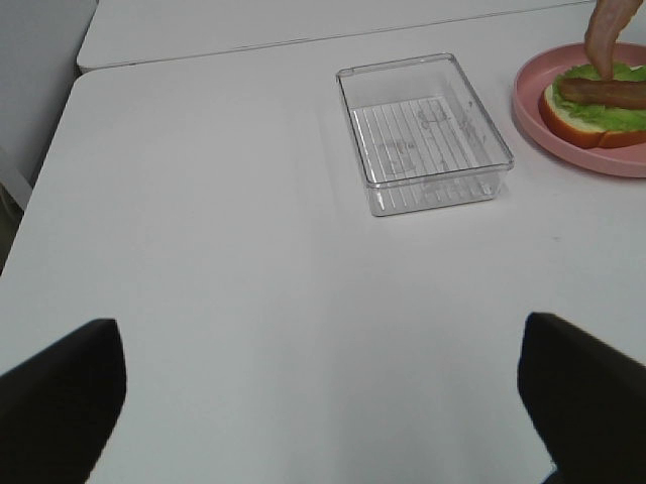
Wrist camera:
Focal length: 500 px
Prompt: How far in front of the tool tip does the plate at (x=622, y=161) sit along the approach axis, ignoring sideways offset? Answer in cm. Round it.
Response: 35 cm

Prompt: What left-right shift would put the TCP in line with the plate at (x=622, y=161)? Answer in cm. Round it.
Response: right: 28 cm

